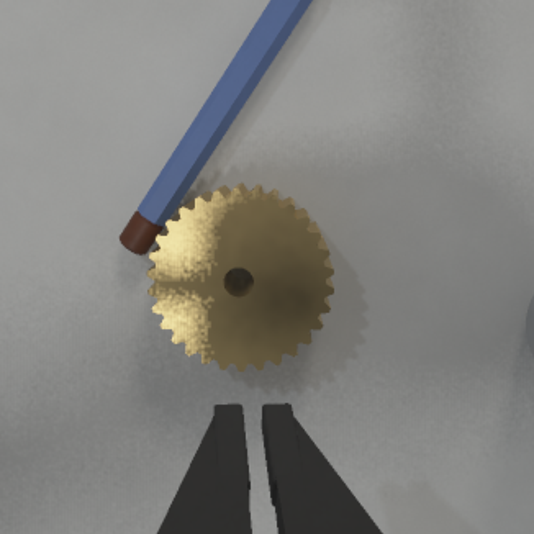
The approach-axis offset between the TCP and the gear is 57 millimetres.
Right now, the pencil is 99 millimetres from the gripper tips.
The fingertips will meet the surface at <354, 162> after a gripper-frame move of 39 millimetres to the right, 20 millimetres up and 87 millimetres forward.
